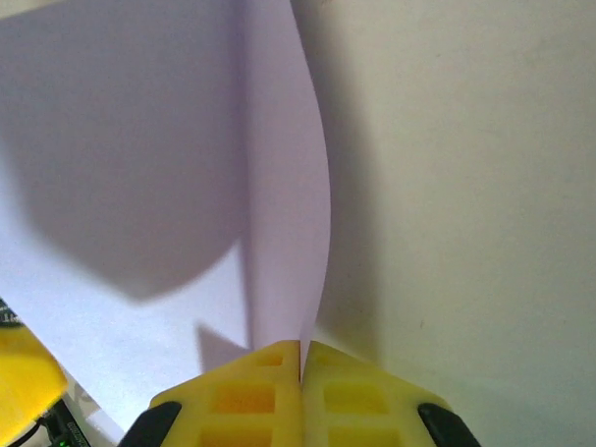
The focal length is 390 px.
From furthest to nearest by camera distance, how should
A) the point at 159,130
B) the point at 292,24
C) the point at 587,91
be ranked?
the point at 159,130, the point at 292,24, the point at 587,91

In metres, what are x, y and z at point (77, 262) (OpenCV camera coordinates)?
(-0.077, 0.014, 0.133)

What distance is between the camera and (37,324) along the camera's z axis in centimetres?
14.4

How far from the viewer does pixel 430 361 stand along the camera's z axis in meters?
0.076

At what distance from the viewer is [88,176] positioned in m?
0.124

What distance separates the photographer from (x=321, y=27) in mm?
75

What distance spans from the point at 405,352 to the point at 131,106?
0.324 ft

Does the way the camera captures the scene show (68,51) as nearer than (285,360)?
No

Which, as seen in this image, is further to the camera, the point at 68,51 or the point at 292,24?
the point at 68,51

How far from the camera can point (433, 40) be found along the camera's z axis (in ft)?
0.202

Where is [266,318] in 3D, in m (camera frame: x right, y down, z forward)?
(-0.009, 0.027, 0.110)

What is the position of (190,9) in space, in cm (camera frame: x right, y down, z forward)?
(-2.6, -5.3, 9.4)

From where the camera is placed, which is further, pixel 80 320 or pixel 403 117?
pixel 80 320

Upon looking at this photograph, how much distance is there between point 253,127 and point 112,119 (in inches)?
2.02

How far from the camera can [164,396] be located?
0.216 ft

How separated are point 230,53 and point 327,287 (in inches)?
2.38

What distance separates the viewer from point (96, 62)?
4.47 inches

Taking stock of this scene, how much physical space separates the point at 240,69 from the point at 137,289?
81 mm

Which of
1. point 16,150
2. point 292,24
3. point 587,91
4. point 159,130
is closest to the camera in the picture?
point 587,91

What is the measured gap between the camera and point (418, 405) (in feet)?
0.207

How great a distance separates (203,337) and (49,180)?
0.075m

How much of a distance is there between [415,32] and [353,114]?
0.018 meters

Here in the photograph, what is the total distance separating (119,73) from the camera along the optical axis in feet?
0.363
